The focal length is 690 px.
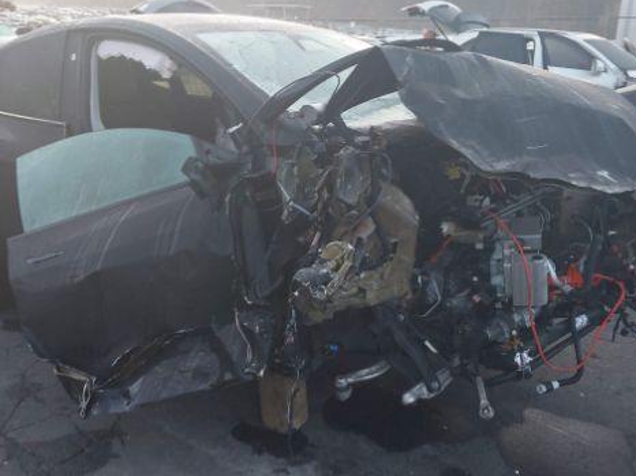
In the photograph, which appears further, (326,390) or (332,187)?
(326,390)

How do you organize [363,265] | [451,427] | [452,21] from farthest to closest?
[452,21], [451,427], [363,265]

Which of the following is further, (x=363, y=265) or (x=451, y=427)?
(x=451, y=427)

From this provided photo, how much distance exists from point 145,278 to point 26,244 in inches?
24.4

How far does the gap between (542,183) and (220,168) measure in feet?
4.20

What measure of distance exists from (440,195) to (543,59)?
8915 millimetres

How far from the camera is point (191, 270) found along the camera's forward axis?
2.74m

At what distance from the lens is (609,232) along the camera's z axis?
306 cm

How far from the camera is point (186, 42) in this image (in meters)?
3.20

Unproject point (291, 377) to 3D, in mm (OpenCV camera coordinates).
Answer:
(-109, 564, 2828)

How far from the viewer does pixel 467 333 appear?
2740 mm

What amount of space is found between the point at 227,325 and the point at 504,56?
9.61m

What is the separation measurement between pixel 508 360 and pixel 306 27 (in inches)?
93.6

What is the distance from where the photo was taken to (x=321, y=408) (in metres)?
3.30

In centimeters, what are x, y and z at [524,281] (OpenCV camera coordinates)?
(80, 17, 270)

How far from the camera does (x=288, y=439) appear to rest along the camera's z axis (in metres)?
2.92

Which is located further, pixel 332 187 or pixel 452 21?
pixel 452 21

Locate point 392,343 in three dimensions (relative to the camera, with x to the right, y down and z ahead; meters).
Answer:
(0.29, 0.41, 2.75)

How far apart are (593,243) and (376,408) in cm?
123

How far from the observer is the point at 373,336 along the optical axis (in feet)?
9.15

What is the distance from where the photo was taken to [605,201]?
3.04 metres

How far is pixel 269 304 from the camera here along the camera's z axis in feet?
9.00

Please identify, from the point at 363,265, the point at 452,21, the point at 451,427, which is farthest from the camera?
the point at 452,21
